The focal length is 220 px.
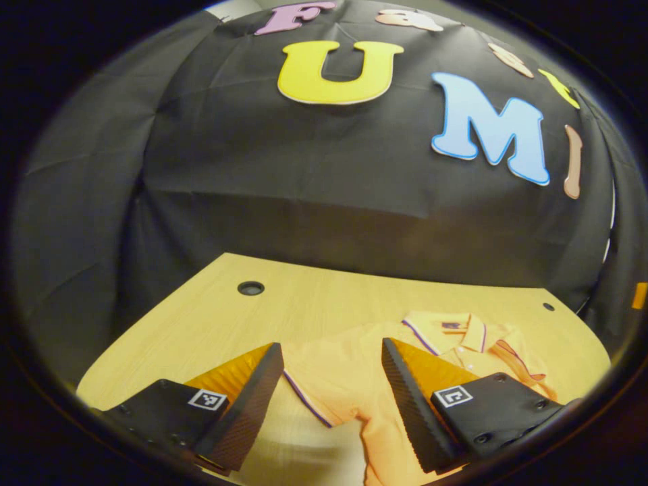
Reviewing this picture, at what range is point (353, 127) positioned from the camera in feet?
1.475

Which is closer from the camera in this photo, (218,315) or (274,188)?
(218,315)

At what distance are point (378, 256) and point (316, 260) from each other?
160mm

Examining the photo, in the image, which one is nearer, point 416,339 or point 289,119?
point 416,339

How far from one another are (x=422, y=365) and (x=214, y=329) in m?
0.315

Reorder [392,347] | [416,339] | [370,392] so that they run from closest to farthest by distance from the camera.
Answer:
1. [392,347]
2. [370,392]
3. [416,339]

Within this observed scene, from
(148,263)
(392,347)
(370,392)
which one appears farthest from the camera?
(148,263)

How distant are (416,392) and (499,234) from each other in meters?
0.608

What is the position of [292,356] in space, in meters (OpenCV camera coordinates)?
(-0.046, 0.182, 0.267)

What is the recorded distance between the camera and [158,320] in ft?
0.873

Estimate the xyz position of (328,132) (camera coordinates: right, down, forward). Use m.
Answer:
(0.008, -0.304, 0.462)

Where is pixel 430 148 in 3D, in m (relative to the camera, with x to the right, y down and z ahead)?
(0.256, -0.264, 0.435)

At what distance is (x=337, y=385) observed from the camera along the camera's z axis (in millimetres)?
220

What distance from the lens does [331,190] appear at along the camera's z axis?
49.8 cm

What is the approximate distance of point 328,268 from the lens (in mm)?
561

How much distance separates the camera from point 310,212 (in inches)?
20.49

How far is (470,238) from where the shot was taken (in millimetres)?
481

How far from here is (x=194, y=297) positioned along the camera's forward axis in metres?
0.363

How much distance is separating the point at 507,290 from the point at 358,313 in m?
0.531

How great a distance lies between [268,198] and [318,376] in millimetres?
458

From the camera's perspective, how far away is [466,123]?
39.2 centimetres

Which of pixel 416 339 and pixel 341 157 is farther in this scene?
pixel 341 157

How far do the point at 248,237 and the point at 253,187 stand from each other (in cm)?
15.2
